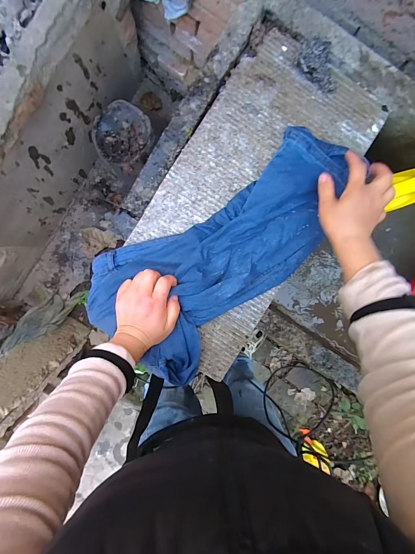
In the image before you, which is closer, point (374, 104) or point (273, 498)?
point (273, 498)

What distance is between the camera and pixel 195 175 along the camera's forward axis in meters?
0.499

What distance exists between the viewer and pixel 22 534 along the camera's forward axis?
18.9cm

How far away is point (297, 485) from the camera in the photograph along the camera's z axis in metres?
0.197

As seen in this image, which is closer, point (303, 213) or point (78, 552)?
point (78, 552)

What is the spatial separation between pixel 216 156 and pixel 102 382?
408 mm

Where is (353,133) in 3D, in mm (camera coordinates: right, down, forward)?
(267, -263, 510)

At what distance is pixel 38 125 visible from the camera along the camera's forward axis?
2.470 feet

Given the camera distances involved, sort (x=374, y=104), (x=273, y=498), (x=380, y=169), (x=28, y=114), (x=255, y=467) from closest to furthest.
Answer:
(x=273, y=498)
(x=255, y=467)
(x=380, y=169)
(x=374, y=104)
(x=28, y=114)

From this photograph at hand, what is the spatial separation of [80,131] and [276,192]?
0.821 meters

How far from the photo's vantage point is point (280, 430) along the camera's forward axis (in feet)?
1.973

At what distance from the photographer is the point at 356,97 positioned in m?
0.511

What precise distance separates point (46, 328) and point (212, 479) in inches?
43.27

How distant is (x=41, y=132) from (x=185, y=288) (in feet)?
2.249

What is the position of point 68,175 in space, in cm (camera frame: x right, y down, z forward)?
(-53.0, -38.5, 105.8)

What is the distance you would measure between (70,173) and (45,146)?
222 mm

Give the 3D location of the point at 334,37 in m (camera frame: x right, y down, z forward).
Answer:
(0.221, -0.418, 0.486)

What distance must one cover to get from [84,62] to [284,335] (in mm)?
901

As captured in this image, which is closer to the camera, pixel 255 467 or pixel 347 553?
pixel 347 553

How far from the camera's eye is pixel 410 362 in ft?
0.924

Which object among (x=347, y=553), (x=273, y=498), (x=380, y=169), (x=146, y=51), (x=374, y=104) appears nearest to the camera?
(x=347, y=553)

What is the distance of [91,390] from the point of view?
1.091 feet

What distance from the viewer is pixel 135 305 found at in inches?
17.55
